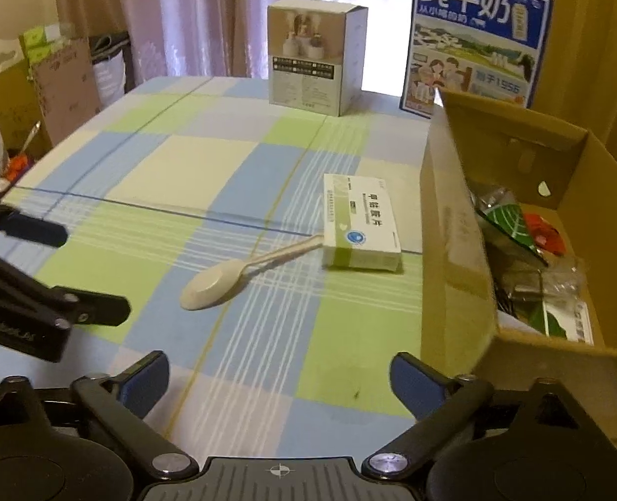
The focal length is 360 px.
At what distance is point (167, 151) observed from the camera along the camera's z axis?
47.2 centimetres

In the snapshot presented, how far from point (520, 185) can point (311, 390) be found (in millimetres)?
355

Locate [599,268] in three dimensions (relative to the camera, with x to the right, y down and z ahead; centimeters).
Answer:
(30.7, 1.4, 30.1)

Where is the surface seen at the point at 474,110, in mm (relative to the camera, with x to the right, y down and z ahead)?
(184, -154, 360)

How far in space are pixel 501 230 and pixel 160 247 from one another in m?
0.307

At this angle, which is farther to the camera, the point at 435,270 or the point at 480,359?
the point at 435,270

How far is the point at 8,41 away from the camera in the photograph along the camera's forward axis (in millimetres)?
925

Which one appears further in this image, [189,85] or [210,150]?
[189,85]

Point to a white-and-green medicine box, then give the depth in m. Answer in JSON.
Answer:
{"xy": [359, 226], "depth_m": 0.332}

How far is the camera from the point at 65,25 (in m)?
0.997

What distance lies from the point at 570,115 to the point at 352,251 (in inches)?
24.98

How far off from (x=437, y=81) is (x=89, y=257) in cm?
55.3

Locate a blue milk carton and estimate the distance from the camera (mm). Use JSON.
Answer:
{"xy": [475, 36], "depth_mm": 450}

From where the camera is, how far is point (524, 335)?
13.2 centimetres

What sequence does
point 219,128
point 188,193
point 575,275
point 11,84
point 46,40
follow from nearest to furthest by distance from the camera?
point 575,275
point 188,193
point 219,128
point 11,84
point 46,40

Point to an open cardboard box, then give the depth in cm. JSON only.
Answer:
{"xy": [454, 241], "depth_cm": 22.1}

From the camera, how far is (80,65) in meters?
1.035

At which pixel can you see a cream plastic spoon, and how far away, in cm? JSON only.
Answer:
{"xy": [231, 279], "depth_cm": 29.6}

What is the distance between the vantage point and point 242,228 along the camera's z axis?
363 mm

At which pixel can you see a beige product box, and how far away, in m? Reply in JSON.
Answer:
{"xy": [315, 57], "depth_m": 0.507}

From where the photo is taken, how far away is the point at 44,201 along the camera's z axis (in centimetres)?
39.0

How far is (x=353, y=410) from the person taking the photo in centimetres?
23.3
